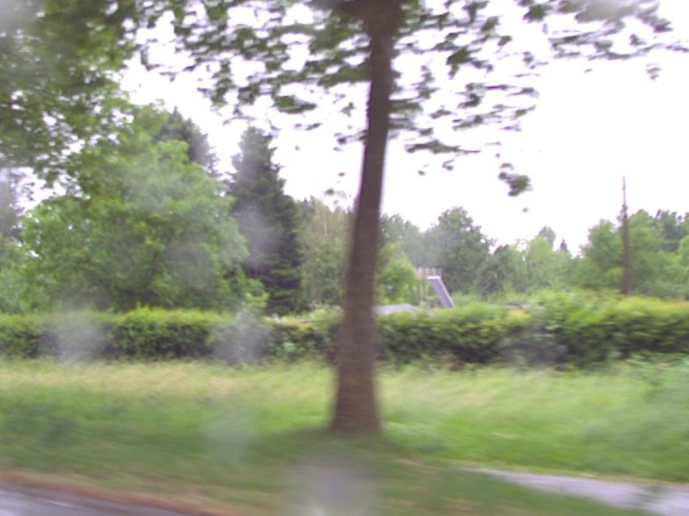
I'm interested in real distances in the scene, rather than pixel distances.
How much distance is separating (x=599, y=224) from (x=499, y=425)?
3271cm

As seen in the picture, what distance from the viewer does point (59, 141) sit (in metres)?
22.5

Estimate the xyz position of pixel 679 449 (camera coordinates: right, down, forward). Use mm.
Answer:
(5236, 2959, 15218)

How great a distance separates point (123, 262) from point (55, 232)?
3.23m

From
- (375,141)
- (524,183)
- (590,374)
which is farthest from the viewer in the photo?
(590,374)

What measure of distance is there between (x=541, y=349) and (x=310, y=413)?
795 centimetres

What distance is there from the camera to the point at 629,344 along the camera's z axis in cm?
2511

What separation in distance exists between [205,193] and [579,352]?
18.6 metres

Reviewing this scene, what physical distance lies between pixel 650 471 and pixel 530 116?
5.47 m

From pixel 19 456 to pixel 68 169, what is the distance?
46.3ft

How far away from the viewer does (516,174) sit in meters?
13.0

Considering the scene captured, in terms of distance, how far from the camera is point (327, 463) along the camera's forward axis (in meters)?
8.97

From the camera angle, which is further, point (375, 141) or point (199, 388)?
point (199, 388)

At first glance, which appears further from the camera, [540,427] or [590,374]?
[590,374]

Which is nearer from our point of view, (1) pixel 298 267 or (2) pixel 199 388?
(2) pixel 199 388

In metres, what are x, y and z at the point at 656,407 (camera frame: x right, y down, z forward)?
(6.22, 2.95, 19.37)

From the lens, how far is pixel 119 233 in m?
40.7

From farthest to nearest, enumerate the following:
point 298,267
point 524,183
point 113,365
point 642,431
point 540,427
1. point 298,267
2. point 113,365
3. point 540,427
4. point 642,431
5. point 524,183

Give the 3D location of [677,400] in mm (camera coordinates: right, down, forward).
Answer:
(5848, 2476, 17113)

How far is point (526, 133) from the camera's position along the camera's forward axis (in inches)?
522

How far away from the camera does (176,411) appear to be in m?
22.6

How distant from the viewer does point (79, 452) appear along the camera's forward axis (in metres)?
9.30

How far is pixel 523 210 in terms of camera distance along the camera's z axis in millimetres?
13546
